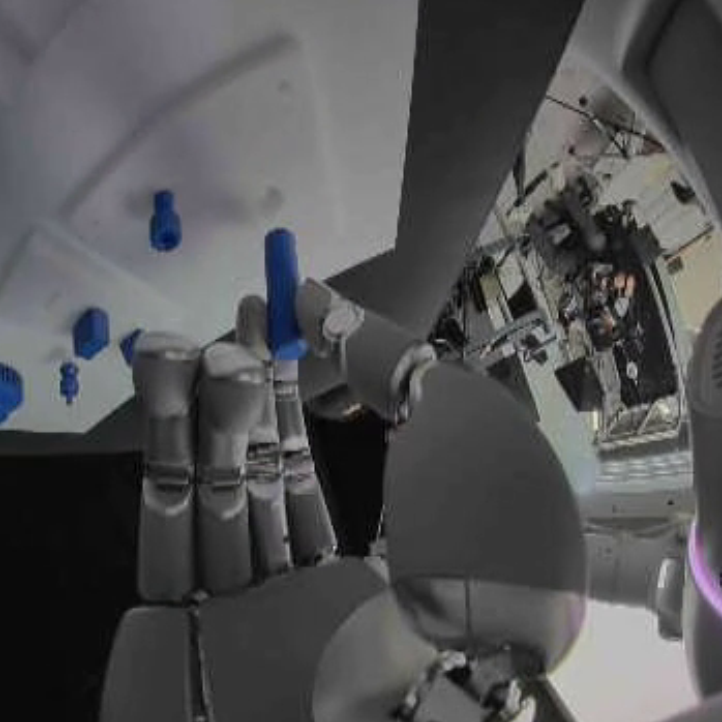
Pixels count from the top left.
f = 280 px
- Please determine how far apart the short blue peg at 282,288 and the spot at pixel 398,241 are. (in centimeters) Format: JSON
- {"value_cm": 14.8}
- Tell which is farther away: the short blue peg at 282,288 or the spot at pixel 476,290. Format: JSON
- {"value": "spot at pixel 476,290"}
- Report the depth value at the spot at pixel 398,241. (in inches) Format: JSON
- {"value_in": 9.3}
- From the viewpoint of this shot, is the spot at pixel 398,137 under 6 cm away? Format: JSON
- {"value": false}
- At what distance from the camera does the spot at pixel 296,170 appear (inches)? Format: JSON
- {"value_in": 5.0}
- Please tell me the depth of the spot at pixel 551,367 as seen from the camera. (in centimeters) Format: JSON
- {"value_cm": 277.4}
